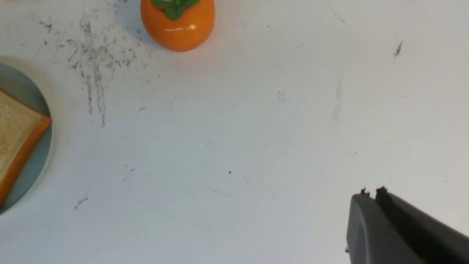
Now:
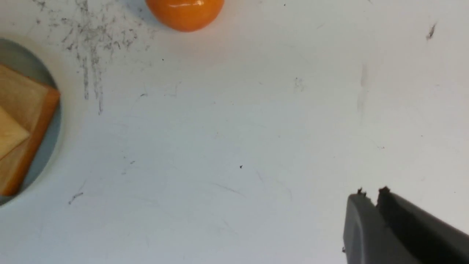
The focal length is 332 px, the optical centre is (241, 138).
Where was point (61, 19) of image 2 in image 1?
[67, 41]
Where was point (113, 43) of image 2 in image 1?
[114, 62]
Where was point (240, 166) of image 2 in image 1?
[229, 172]
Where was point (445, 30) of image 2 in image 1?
[411, 48]
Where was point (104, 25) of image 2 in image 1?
[105, 46]
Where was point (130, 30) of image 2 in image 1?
[130, 50]
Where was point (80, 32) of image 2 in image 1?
[83, 52]
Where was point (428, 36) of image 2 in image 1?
[395, 53]
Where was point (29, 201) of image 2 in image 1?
[38, 205]
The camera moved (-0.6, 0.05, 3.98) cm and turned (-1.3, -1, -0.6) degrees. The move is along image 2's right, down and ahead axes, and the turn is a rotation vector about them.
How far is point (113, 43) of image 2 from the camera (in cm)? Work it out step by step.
In image 1: (114, 62)
Lens distortion: small
Corrected for the turn = (114, 62) rotated by (1.3, 1, 0.6) degrees = (121, 53)
Parallax in y = 53 - 43 = 10 px
Pixels from centre = 53 - 138 = -85 px
Depth = (focal length * move down - pixels from centre * move ahead) / parallax = (332 * 0.05 - (-85) * 3.98) / 10 = (16.6 - (-338.3)) / 10 = 354.9 / 10 = 35.5 cm
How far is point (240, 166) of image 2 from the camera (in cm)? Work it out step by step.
In image 1: (229, 172)
Lens distortion: small
Corrected for the turn = (229, 172) rotated by (1.3, 1, 0.6) degrees = (235, 164)
Parallax in x = 235 - 240 = -5 px, too small to triangulate
Estimated depth ≈ 33.3 cm
